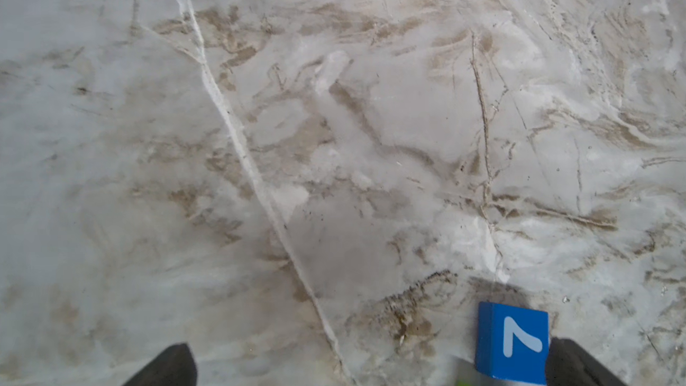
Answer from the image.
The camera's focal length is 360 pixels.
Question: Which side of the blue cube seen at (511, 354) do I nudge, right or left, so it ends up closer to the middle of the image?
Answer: right

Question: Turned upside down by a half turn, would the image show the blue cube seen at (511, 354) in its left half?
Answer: yes

